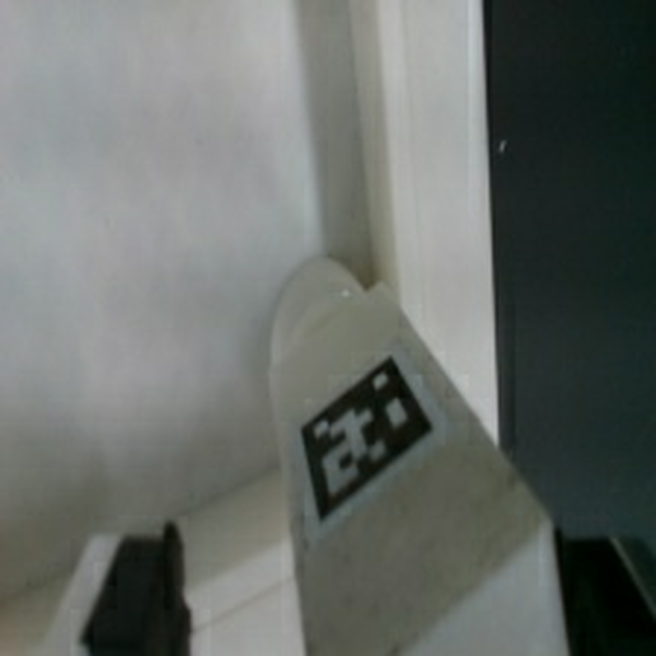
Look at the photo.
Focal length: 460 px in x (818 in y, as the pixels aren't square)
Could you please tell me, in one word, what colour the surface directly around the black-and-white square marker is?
White
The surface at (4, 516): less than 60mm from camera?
no
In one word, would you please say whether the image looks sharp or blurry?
Blurry
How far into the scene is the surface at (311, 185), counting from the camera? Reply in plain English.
The surface at (311, 185) lies at roughly 139mm from the camera.
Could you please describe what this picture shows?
A pale, angular object with a black-and-white square marker on it extends towards a light surface with a raised white edge, with a dark area on the right and black gripper parts at the bottom corners.
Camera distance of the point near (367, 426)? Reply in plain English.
From the viewpoint of this photo, the point near (367, 426) is 82mm away.
